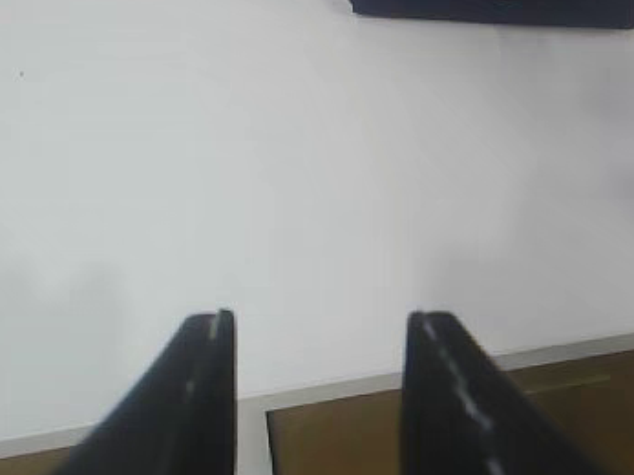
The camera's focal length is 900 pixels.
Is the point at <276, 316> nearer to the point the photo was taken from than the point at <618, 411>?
Yep.
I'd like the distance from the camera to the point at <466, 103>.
40.0 cm.
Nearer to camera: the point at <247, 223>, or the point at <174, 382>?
The point at <174, 382>.
